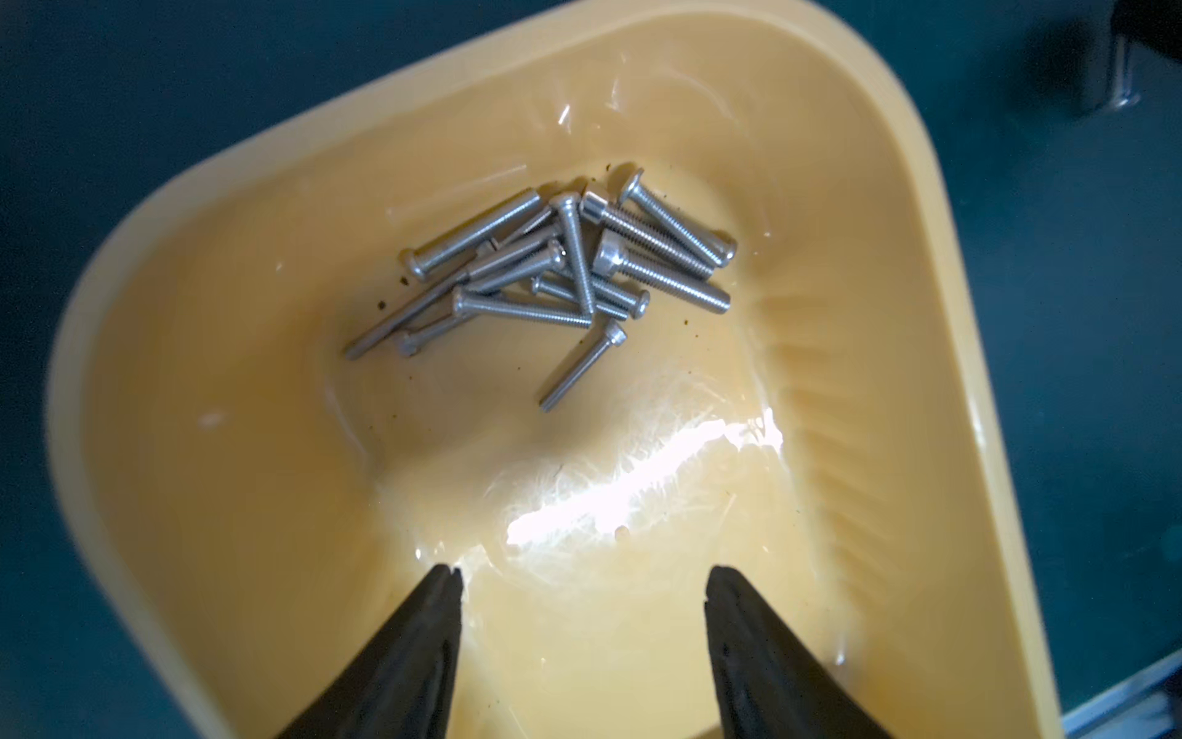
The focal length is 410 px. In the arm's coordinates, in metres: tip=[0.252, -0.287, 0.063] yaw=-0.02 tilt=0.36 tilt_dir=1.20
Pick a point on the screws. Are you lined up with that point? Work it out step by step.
Screws: pixel (575, 247)
Going straight down, the gripper lands at: (567, 496)
Gap right in the image ≈ 0.002 m
Gap up in the image ≈ 0.078 m
Image right, in the arm's axes = (cos(yaw), sin(yaw)) = (cos(-0.02), sin(-0.02)) = (1.000, -0.020)
Image up, in the arm's axes = (-sin(yaw), cos(yaw)) = (0.020, 1.000)
Move = gap right × image right + gap up × image up = 0.002 × (1.000, -0.020) + 0.078 × (0.020, 1.000) = (0.004, 0.078) m
Goal = tip + move = (0.252, -0.287) + (0.004, 0.078) = (0.256, -0.209) m
Distance to move = √(0.004² + 0.078²) = 0.078 m
Lined up (within 0.02 m)? 0.078 ≥ 0.02, so no
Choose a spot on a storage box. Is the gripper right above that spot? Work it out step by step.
Storage box: pixel (192, 448)
Going straight down, the gripper lands at: (567, 496)
Gap right in the image ≈ -0.079 m
Gap up in the image ≈ 0.035 m
Image right, in the arm's axes = (cos(yaw), sin(yaw)) = (cos(-0.02), sin(-0.02)) = (1.000, -0.020)
Image up, in the arm's axes = (-sin(yaw), cos(yaw)) = (0.020, 1.000)
Move = gap right × image right + gap up × image up = -0.079 × (1.000, -0.020) + 0.035 × (0.020, 1.000) = (-0.078, 0.037) m
Goal = tip + move = (0.252, -0.287) + (-0.078, 0.037) = (0.174, -0.250) m
Distance to move = √((-0.078)² + 0.037²) = 0.086 m
Lined up (within 0.02 m)? 0.086 ≥ 0.02, so no
